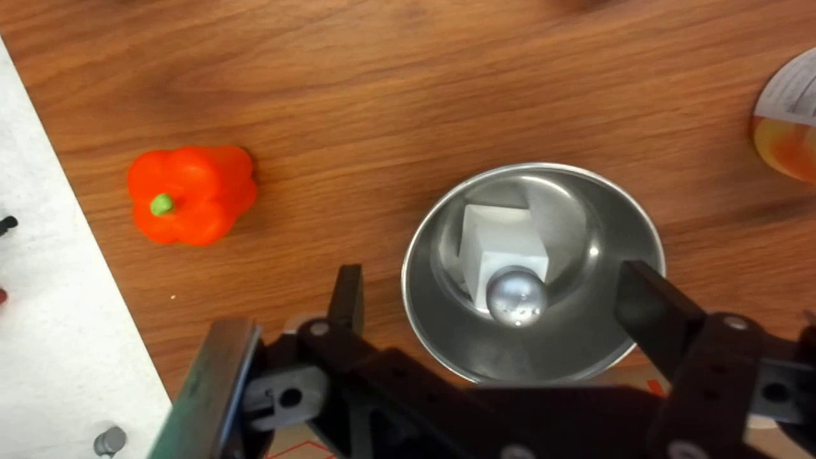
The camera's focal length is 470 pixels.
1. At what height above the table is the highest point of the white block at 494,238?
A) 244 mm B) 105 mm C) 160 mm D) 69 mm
D
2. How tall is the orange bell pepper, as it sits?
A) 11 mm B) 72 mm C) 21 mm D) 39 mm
B
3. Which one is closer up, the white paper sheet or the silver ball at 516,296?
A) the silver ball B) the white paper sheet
A
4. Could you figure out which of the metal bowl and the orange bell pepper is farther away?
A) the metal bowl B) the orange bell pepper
A
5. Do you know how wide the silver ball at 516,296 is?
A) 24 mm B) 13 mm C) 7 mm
A
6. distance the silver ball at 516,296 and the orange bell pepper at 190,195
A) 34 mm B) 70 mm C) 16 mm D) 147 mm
D
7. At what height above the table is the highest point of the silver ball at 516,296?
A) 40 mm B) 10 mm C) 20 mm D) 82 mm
D
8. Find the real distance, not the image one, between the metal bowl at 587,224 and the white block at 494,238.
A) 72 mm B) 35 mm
A
